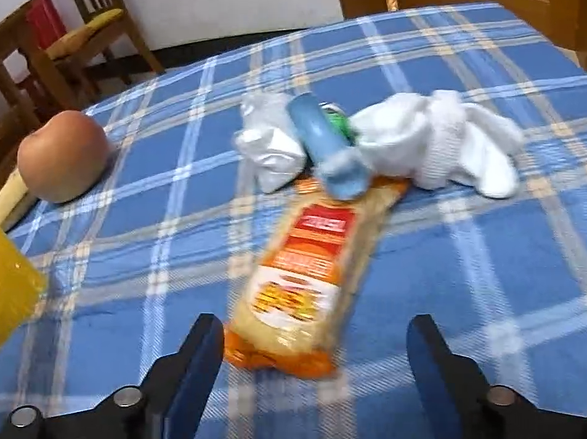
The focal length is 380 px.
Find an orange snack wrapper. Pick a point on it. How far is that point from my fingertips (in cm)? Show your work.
Where the fingertips would meet: at (321, 328), depth ≈ 12.9 cm
Orange snack wrapper: at (287, 317), depth ≈ 13.2 cm
Ahead = object depth - fingertip depth = 13.2 - 12.9 = 0.3 cm
Right of the fingertips ≈ -1.2 cm
Down from the fingertips ≈ -0.3 cm
Distance = sqrt(ahead^2 + right^2 + down^2) = sqrt(0.3^2 + (-1.2)^2 + (-0.3)^2) = 1.3 cm
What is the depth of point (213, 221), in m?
0.20
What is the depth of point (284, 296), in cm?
13.8
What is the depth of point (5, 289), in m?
0.14
